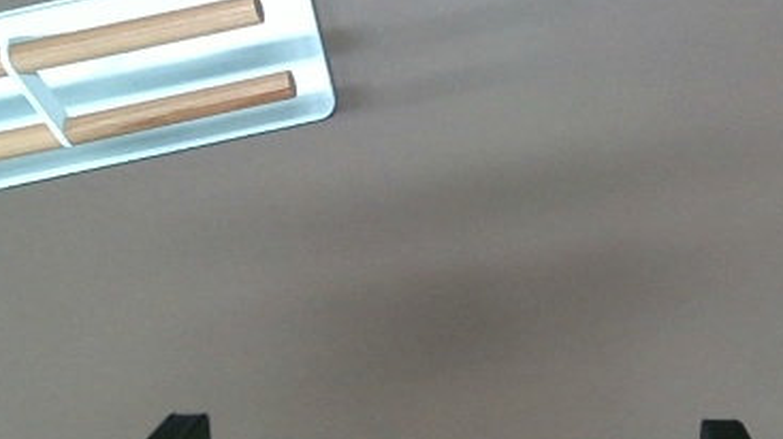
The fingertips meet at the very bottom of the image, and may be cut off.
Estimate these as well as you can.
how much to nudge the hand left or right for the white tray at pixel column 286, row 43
The arm's lateral step to align the jaws with the white tray is 12.9 centimetres left.
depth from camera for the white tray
The white tray sits 51.4 centimetres from the camera.
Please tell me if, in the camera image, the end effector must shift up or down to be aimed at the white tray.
In image space, the end effector points at the white tray after moving up.
